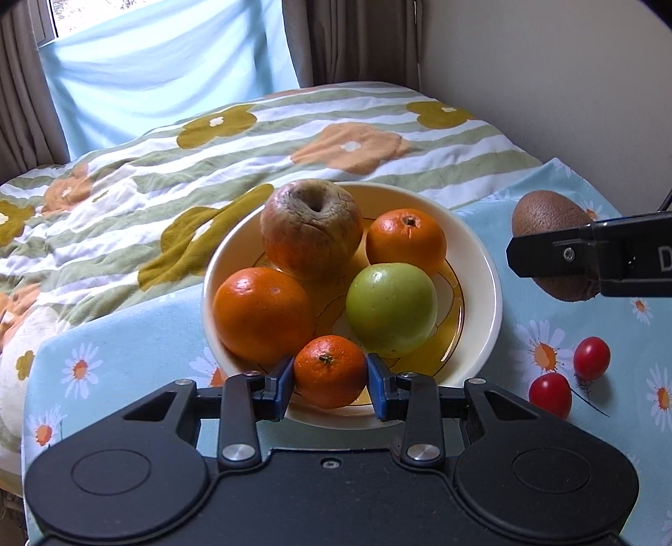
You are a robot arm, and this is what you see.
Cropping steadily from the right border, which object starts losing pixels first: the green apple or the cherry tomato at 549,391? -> The cherry tomato.
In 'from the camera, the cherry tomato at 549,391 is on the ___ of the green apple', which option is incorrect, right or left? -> Left.
